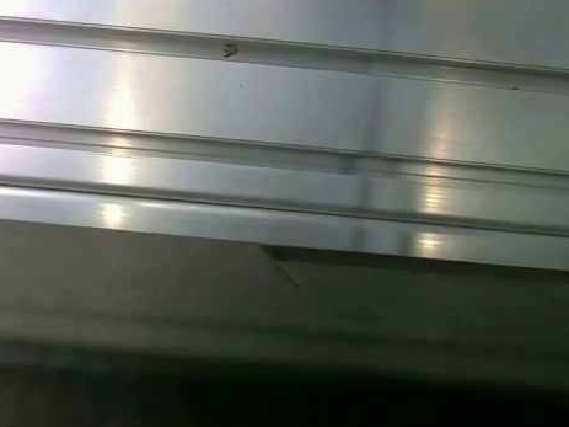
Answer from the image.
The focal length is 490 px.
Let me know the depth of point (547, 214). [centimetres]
~22.3 centimetres
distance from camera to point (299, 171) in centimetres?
~21.4 centimetres
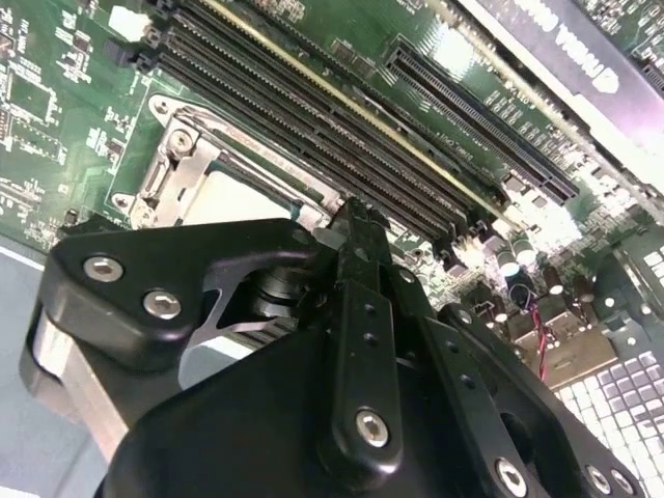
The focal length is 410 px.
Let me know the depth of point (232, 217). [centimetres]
~18.0 centimetres
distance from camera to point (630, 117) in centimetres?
~7.6 centimetres
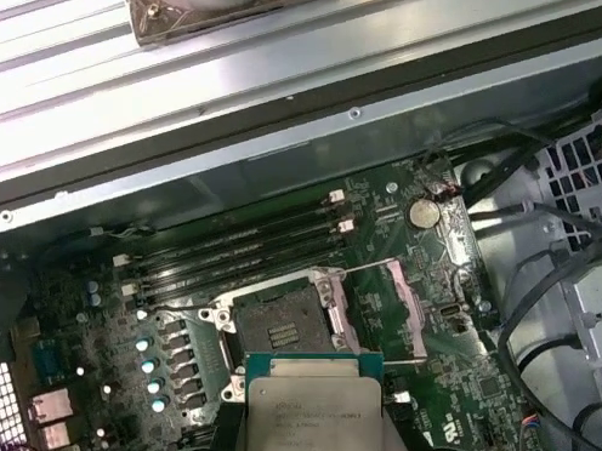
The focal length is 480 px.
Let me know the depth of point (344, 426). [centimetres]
~15.1 centimetres
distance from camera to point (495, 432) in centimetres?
~31.6 centimetres
